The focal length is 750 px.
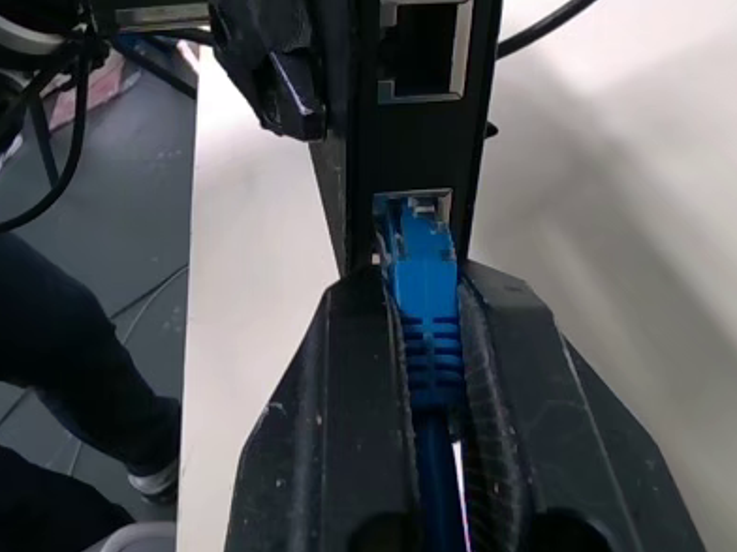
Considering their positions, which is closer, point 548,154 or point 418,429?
point 418,429

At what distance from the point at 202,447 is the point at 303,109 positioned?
19.0 centimetres

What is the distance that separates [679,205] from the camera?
0.24 metres

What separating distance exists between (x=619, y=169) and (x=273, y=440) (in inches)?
8.65

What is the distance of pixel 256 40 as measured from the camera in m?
0.11

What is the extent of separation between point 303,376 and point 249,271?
0.803 feet

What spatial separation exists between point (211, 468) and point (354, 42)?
0.20 m

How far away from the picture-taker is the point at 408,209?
0.330 ft

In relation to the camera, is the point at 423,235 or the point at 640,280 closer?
the point at 423,235

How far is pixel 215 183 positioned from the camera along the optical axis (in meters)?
0.37

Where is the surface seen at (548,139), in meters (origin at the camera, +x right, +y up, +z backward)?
(0.069, 0.052, -0.283)

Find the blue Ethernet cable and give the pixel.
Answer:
[425,305]

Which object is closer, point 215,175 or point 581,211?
point 581,211

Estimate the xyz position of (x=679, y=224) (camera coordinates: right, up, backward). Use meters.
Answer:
(0.097, 0.016, -0.234)

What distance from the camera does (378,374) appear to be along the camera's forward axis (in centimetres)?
6.9

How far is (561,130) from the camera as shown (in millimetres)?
283

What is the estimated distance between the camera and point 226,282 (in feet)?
1.03

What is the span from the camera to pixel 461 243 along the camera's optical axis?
11.0 centimetres
